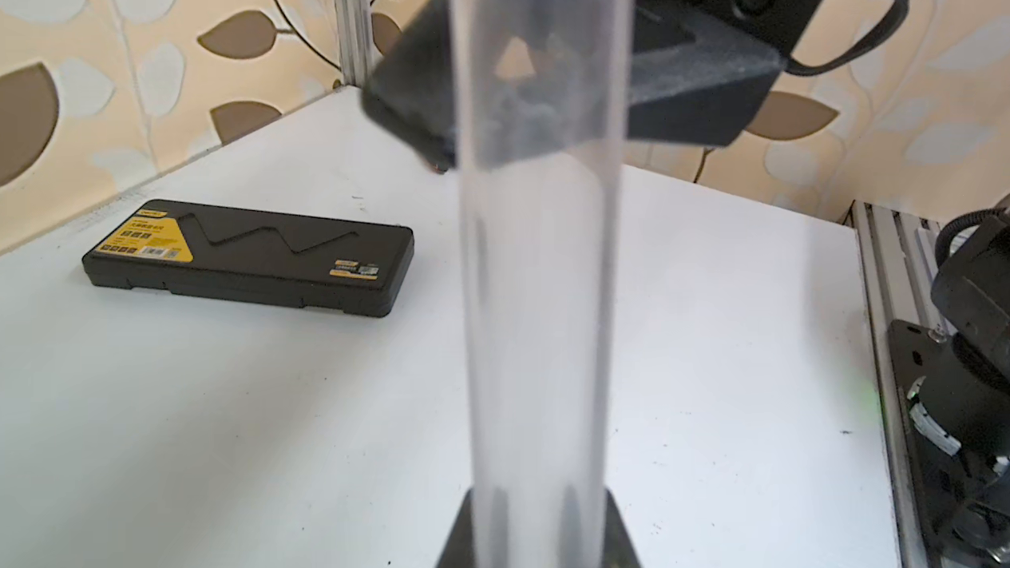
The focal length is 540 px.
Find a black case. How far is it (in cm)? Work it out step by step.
Position in the image: (247, 258)
Edge pixels: (100, 240), (406, 273)
Apparent size = √((406 - 100)² + (273 - 240)²) = 308 px
Actual size ≈ 25.0 cm
Depth = focal length × actual size / apparent size = 540 × 25.0 / 308 = 43.8 cm
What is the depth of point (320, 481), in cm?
32.1
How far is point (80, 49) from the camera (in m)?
0.50
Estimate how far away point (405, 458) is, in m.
0.34
